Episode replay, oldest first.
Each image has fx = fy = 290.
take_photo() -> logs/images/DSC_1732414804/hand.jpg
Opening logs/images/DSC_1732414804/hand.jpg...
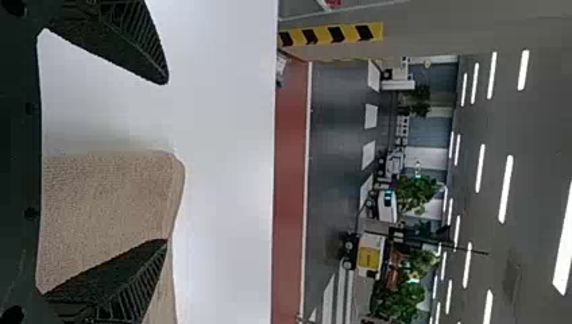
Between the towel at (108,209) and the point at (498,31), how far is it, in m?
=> 2.23 m
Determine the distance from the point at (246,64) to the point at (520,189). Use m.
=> 5.84 m
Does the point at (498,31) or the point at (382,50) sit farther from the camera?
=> the point at (382,50)
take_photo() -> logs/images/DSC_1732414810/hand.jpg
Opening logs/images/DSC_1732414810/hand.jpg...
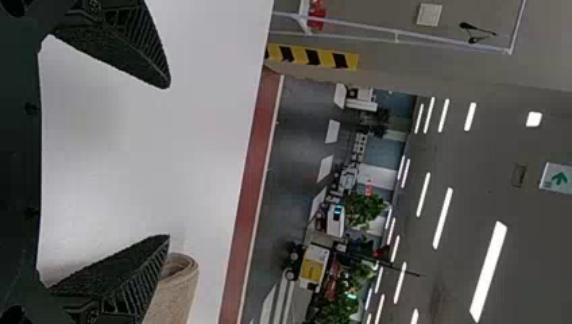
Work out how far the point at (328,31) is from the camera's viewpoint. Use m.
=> 1.90 m
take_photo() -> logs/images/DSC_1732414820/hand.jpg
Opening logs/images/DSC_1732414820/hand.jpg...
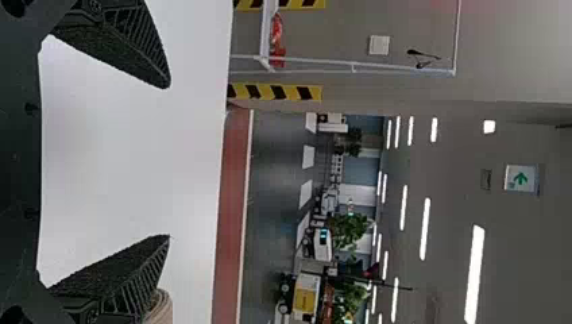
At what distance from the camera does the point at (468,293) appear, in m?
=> 3.61 m
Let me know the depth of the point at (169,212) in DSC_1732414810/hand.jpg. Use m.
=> 0.33 m
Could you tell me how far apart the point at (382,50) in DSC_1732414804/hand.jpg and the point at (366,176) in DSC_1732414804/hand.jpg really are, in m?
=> 5.16 m
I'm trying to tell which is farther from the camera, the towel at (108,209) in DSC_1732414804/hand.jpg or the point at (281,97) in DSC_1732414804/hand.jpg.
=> the point at (281,97) in DSC_1732414804/hand.jpg
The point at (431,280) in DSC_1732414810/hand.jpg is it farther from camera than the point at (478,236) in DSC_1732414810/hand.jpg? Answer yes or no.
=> yes
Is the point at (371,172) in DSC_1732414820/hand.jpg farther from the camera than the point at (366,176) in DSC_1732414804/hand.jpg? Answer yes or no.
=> yes
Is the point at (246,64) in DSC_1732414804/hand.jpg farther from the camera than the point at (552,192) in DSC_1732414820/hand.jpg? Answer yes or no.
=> no
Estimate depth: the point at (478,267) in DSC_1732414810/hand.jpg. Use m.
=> 3.89 m
